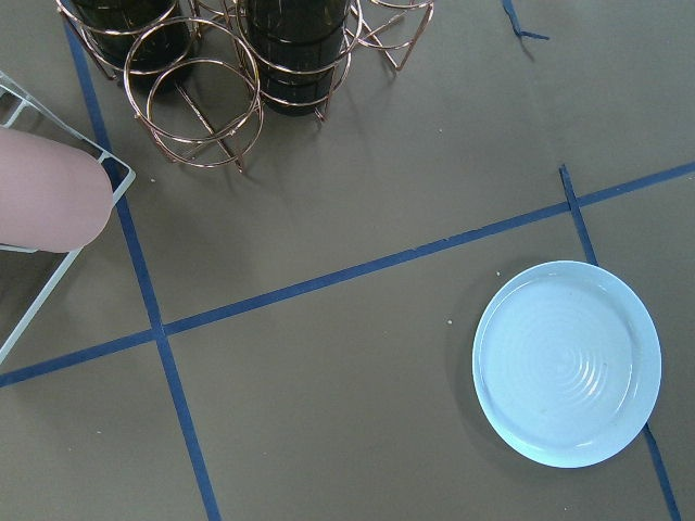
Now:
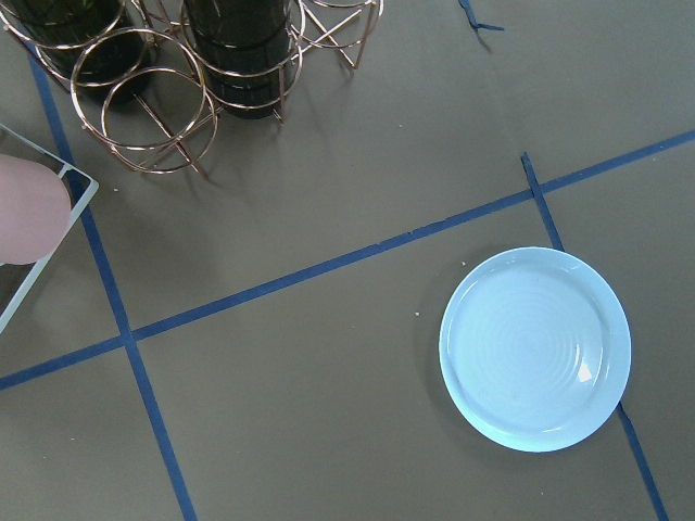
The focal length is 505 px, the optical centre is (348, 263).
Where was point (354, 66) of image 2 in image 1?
[397, 68]
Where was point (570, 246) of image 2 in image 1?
[604, 262]
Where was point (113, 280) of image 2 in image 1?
[146, 272]
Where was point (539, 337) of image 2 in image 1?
[570, 351]
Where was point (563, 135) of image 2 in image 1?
[602, 149]
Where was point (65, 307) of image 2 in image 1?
[97, 297]
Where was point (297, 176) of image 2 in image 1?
[335, 176]
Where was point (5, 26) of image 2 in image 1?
[59, 8]
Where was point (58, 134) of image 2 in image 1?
[96, 120]
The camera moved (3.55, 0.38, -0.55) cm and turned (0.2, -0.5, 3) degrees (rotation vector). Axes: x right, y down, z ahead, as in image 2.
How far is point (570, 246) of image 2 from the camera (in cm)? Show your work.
Match in image 1: (604, 262)
Lens distortion: small
With the camera's turn undone = (604, 262) rotated by (-0.2, 0.5, -3) degrees = (609, 250)
Shift in x = 609 − 570 = 39 px
Pixels from centre = 609 − 348 = 261 px
Depth = (focal length × move right − pixels from centre × move ahead) ÷ shift = (505 × 3.55 − 261 × (-0.55)) ÷ 39 = (1792.75 − (-143.55)) ÷ 39 = 1936.3 ÷ 39 = 49.6 cm
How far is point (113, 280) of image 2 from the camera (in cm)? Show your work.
Match in image 1: (146, 272)
Lens distortion: small
With the camera's turn undone = (146, 272) rotated by (-0.2, 0.5, -3) degrees = (152, 284)
Shift in x = 152 − 113 = 39 px
Pixels from centre = 152 − 348 = -196 px
Depth = (focal length × move right − pixels from centre × move ahead) ÷ shift = (505 × 3.55 − (-196) × (-0.55)) ÷ 39 = (1792.75 − 107.8) ÷ 39 = 1684.95 ÷ 39 = 43.2 cm
